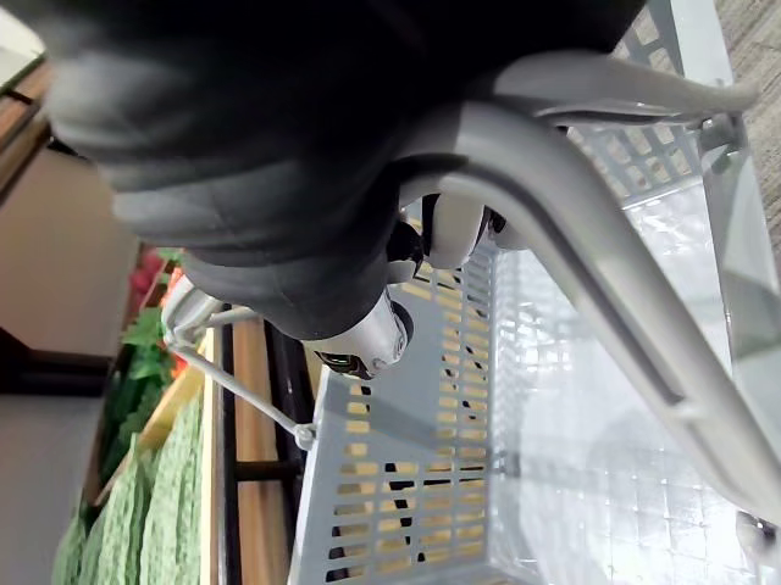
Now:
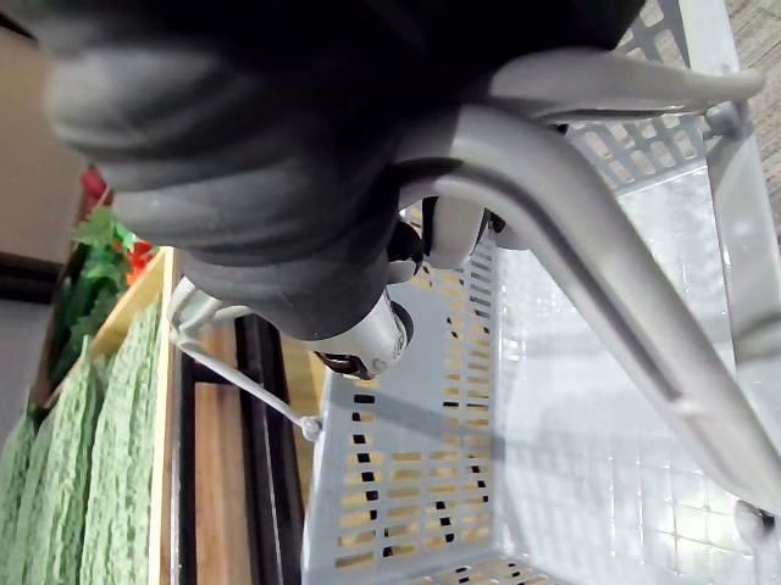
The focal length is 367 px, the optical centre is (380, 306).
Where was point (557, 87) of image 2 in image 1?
on the gripper
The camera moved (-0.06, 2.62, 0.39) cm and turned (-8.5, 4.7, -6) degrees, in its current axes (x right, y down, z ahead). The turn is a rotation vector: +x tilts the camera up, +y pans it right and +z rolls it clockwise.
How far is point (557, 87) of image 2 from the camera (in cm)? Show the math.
In image 1: it moves with the camera, so can't triangulate
Depth ≈ 6.2 cm
